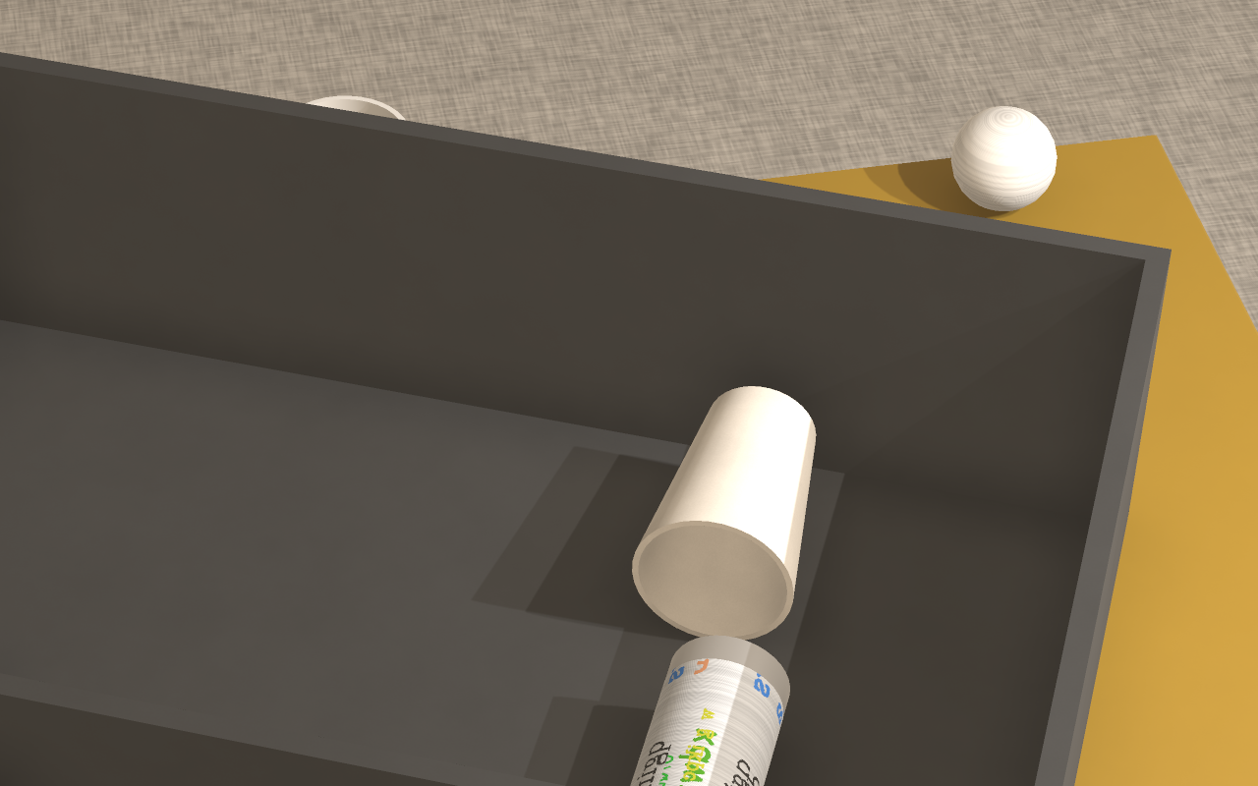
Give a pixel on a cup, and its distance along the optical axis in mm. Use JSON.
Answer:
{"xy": [740, 494], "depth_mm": 1615}

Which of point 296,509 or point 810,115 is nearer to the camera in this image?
point 296,509

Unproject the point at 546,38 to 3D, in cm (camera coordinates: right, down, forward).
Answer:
(-7.7, -33.3, 327.8)

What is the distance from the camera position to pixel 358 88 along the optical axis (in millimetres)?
3214

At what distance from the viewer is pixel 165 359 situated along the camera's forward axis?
5.864 feet

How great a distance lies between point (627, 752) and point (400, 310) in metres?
0.273

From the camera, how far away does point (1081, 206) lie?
1900 mm

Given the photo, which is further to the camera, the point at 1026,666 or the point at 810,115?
the point at 810,115

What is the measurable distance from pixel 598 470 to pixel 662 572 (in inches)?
3.85

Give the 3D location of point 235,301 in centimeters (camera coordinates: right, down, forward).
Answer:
(-19.8, -4.6, 175.8)

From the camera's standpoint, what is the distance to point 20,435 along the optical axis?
5.716 feet

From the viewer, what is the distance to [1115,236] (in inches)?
74.09

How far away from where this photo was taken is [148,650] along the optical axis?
1.634 m

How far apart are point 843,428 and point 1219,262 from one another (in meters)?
0.274

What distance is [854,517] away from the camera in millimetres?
1711

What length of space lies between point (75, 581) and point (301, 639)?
11.6cm

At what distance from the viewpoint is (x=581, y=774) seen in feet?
5.192
